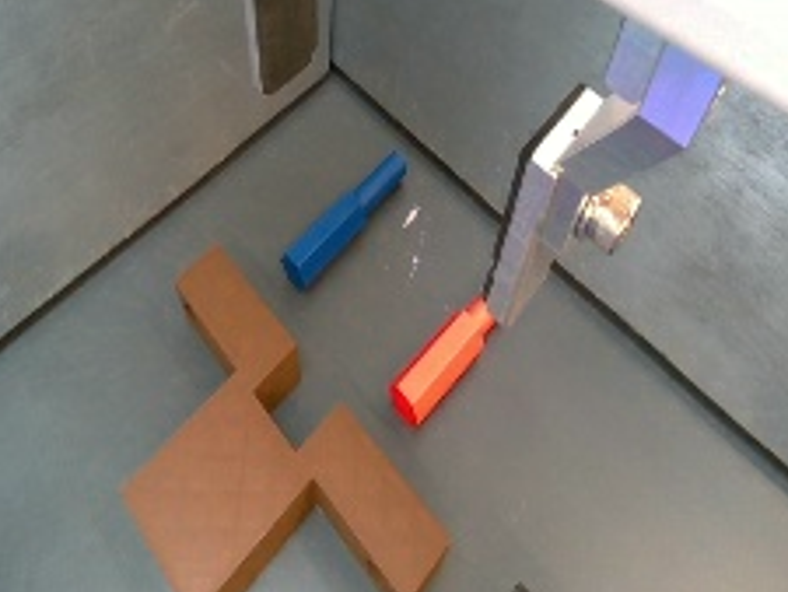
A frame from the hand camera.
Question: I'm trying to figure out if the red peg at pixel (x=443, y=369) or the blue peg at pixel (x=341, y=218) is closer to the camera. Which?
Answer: red peg

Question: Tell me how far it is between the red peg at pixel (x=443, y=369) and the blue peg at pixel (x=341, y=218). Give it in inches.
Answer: 3.8

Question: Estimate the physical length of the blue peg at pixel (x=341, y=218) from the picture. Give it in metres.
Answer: 0.101

